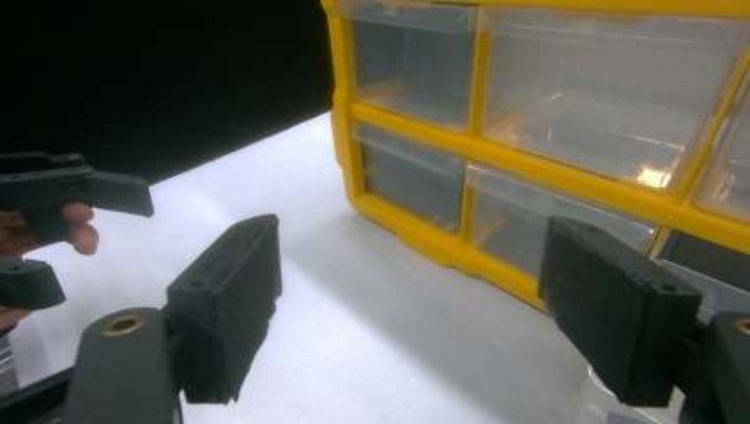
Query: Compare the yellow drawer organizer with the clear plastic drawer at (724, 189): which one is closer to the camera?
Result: the clear plastic drawer
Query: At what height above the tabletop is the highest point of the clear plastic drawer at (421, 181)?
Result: 99 millimetres
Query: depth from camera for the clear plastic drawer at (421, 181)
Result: 328 millimetres
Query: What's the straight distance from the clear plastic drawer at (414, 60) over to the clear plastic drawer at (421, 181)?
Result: 98 millimetres
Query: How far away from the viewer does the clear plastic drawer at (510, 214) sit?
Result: 275 millimetres
